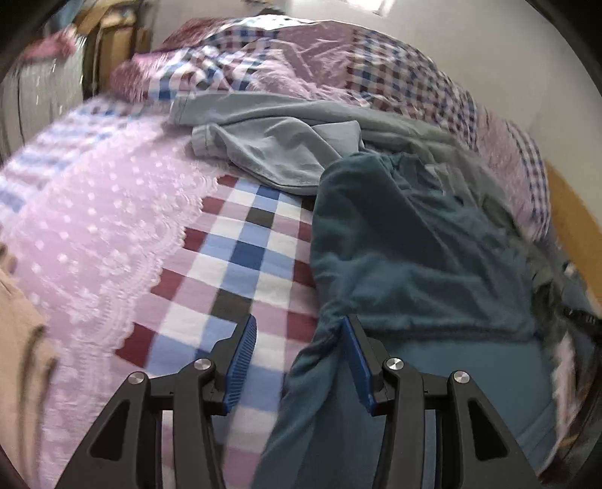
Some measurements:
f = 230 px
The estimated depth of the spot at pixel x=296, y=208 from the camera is 9.4in.
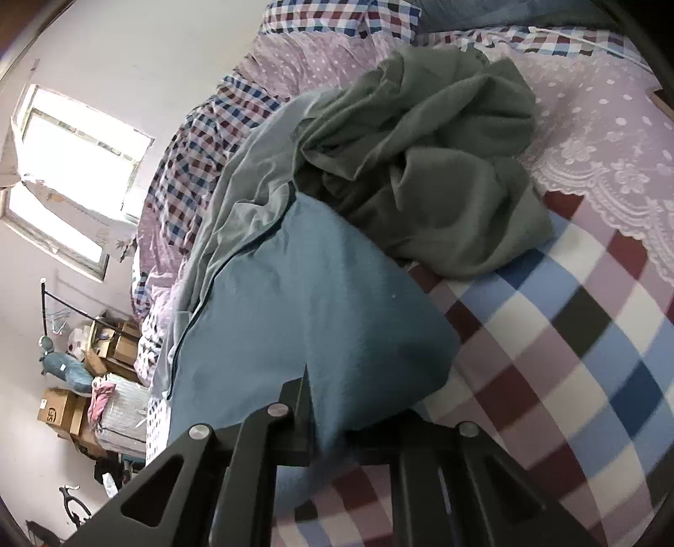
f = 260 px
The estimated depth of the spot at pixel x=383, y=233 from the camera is 7.7in.
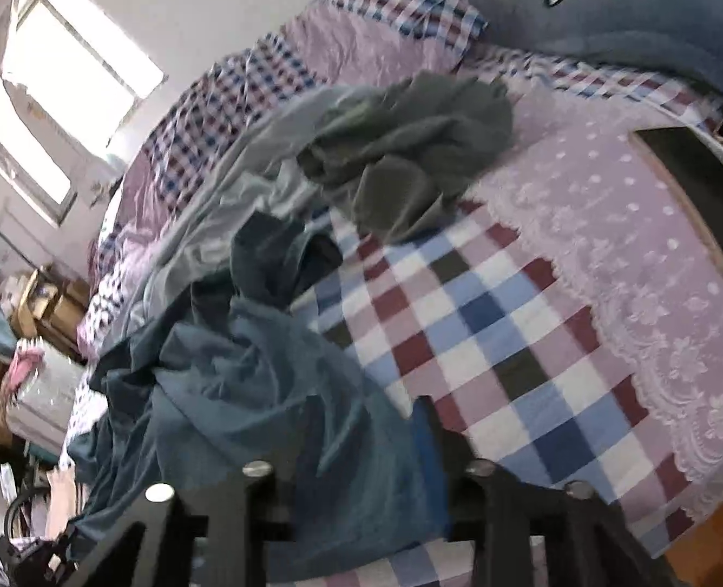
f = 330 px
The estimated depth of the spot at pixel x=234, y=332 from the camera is 12.4in.
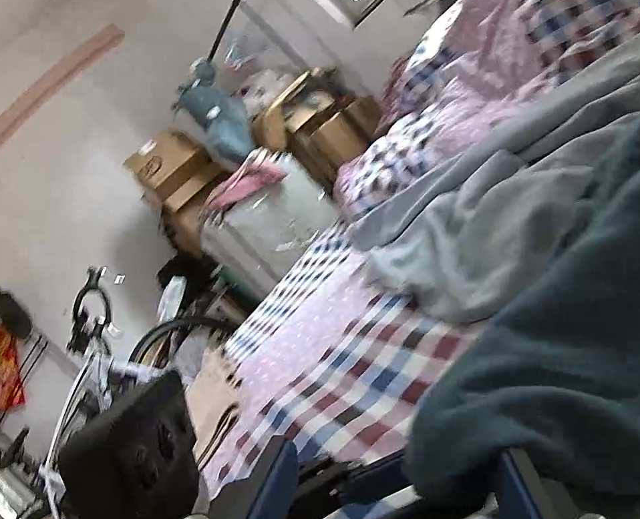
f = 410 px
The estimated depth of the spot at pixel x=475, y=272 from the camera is 13.9in.
